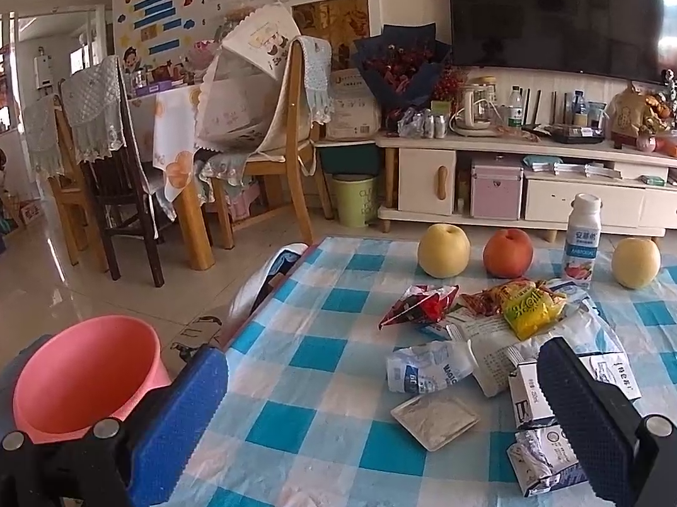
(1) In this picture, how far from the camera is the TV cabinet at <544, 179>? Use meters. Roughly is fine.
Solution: That's 1.49 meters.
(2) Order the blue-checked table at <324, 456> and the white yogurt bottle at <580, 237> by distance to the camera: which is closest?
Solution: The blue-checked table is closest.
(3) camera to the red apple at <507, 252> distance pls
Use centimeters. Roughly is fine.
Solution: The red apple at <507, 252> sits about 54 centimeters away.
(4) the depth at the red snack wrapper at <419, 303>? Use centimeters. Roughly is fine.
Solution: About 44 centimeters.
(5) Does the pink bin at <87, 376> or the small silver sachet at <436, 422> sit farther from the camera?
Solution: It's the pink bin.
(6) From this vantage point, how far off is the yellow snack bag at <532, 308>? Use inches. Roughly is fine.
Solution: 16 inches from the camera.
